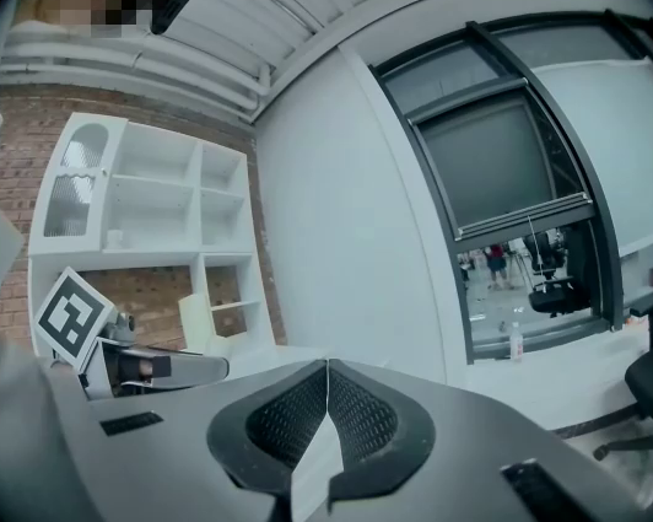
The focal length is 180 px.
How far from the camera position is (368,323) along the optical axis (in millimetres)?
868

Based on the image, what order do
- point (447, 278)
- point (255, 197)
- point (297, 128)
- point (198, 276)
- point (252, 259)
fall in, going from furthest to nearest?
point (255, 197), point (297, 128), point (252, 259), point (198, 276), point (447, 278)

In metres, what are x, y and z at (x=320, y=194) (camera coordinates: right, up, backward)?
(-0.033, 0.374, -1.018)

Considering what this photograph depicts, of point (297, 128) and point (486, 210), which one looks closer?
point (486, 210)

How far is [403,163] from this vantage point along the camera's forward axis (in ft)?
2.423

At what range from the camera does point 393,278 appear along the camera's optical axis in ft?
2.605

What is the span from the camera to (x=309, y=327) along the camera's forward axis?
3.597 feet

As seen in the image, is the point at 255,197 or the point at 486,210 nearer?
the point at 486,210

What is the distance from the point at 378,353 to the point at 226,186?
51.50 inches

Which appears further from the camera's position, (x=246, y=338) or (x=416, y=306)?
(x=246, y=338)

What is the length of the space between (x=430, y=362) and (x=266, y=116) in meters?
2.063

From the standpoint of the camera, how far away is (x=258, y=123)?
1414mm

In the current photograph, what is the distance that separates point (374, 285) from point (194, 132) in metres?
1.540

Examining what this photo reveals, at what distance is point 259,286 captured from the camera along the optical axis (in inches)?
35.07

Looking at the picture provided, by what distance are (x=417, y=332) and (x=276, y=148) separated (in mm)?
1485

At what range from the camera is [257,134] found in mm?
1415

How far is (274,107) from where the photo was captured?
50.62 inches

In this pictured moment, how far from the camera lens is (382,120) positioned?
0.780 metres

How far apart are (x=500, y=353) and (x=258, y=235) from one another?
1.637 meters

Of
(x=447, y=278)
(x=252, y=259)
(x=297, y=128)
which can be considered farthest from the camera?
(x=297, y=128)

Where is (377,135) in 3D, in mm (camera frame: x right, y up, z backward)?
(248, 626, -808)

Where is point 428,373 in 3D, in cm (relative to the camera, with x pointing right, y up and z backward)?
(46.0, -51.0, -69.0)

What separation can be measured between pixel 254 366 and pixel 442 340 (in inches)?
29.83
